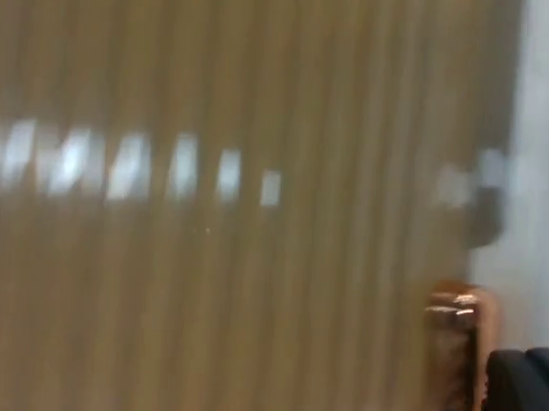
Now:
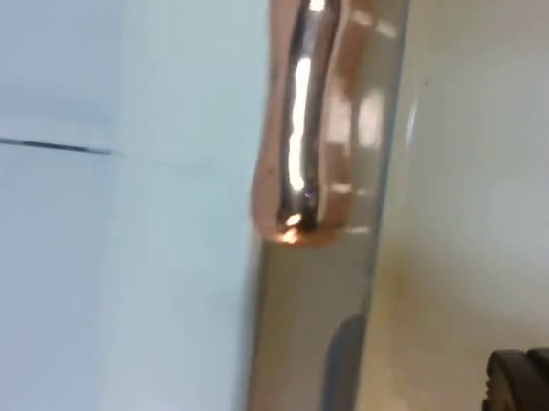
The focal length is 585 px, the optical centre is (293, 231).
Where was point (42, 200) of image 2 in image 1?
out of view
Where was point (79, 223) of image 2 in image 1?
out of view
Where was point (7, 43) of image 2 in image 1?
out of view
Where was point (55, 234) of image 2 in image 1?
out of view
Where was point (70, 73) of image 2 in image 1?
out of view
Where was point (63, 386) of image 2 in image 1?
out of view
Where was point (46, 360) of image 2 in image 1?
out of view
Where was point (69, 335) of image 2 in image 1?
out of view
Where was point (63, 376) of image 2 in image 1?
out of view
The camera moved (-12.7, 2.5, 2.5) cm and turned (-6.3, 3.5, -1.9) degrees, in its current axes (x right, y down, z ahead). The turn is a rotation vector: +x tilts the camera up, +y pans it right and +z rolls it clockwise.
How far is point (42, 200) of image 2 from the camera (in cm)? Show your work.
Same point in image 1: out of view, so can't triangulate
Estimated depth ≈ 37.1 cm
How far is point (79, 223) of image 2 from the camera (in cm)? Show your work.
Same point in image 1: out of view, so can't triangulate
Estimated depth ≈ 39.4 cm
